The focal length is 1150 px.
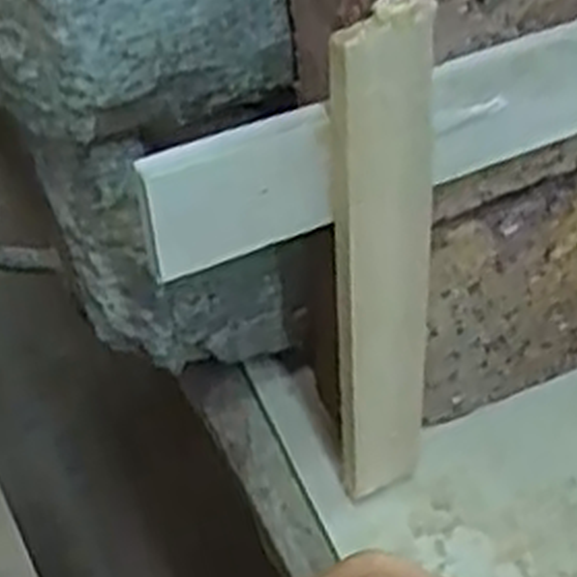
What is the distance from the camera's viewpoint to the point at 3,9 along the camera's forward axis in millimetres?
312

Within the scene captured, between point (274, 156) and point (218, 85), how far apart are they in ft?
0.18

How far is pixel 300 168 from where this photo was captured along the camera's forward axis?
0.31 meters

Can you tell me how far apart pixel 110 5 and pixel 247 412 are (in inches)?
7.94

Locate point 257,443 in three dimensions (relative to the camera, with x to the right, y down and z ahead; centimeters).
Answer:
(-1.2, 6.2, 45.8)

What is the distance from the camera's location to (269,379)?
1.550 ft

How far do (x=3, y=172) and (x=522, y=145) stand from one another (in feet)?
0.83

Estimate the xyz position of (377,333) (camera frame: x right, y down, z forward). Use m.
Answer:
(0.028, 0.014, 0.358)

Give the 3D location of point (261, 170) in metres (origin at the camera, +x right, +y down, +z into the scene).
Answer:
(-0.007, -0.030, 0.302)

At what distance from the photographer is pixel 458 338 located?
1.355 ft

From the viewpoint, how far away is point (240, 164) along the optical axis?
0.978 ft

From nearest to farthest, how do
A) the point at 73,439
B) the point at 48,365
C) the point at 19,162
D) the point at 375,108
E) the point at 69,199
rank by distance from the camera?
1. the point at 375,108
2. the point at 69,199
3. the point at 19,162
4. the point at 73,439
5. the point at 48,365

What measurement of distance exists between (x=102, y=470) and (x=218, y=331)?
2.854 ft

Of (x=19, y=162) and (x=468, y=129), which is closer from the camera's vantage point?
(x=468, y=129)

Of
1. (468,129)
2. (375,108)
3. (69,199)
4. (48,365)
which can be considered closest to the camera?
(375,108)

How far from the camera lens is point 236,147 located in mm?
297

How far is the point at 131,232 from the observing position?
15.13 inches

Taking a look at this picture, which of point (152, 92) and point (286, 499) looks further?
point (286, 499)

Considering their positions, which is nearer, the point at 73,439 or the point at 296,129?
the point at 296,129

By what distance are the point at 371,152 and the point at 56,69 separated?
0.289ft

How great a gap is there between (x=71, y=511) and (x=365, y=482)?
0.94 m

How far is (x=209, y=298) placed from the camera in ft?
1.34

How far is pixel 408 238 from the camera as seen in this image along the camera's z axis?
0.33 meters
